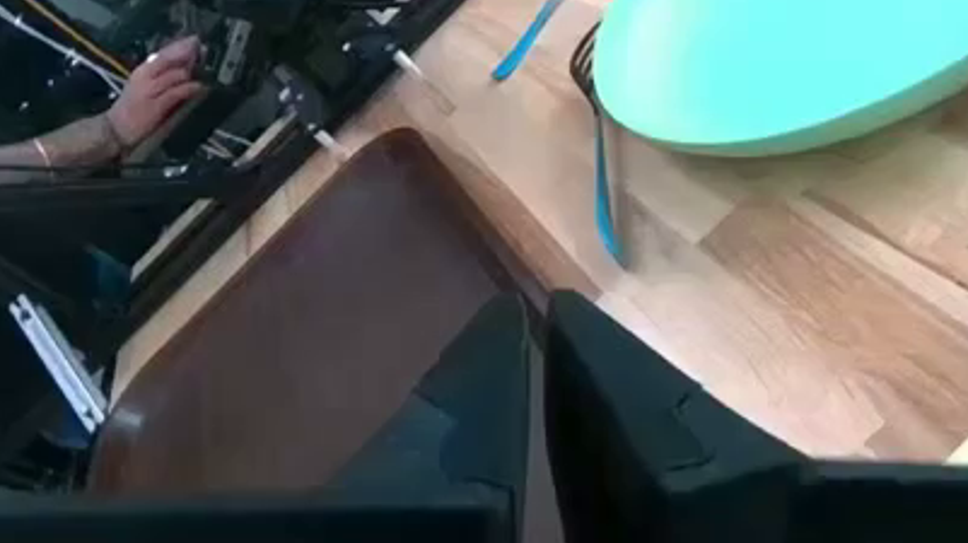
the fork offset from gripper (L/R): Right: 7 centimeters
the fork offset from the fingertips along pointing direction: 28 centimeters
